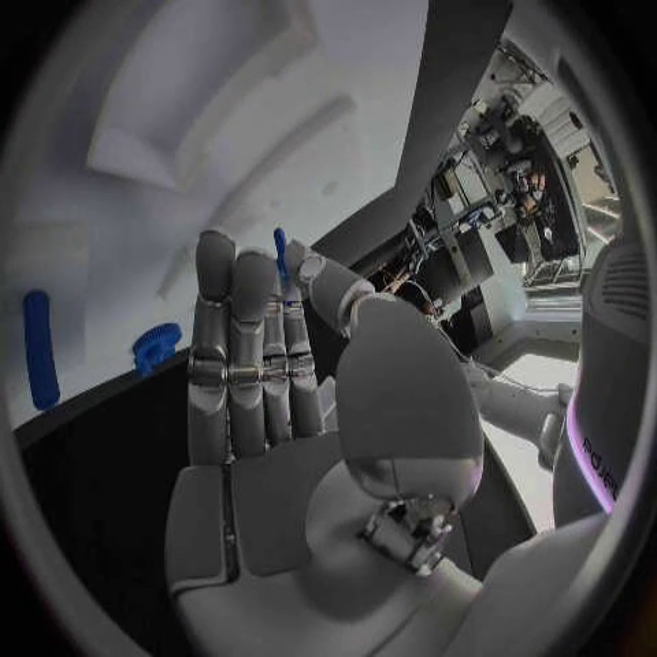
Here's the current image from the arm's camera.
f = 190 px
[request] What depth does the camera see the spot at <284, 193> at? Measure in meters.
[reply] 0.116 m.
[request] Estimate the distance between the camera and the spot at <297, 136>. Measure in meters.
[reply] 0.078 m.
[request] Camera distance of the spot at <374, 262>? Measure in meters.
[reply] 1.302 m.
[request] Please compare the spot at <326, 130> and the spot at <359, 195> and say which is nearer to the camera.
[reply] The spot at <326, 130>.
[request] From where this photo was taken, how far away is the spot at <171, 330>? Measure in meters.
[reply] 0.166 m.
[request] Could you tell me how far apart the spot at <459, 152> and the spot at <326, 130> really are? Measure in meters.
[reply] 1.327 m.
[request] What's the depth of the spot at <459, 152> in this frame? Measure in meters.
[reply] 0.753 m.
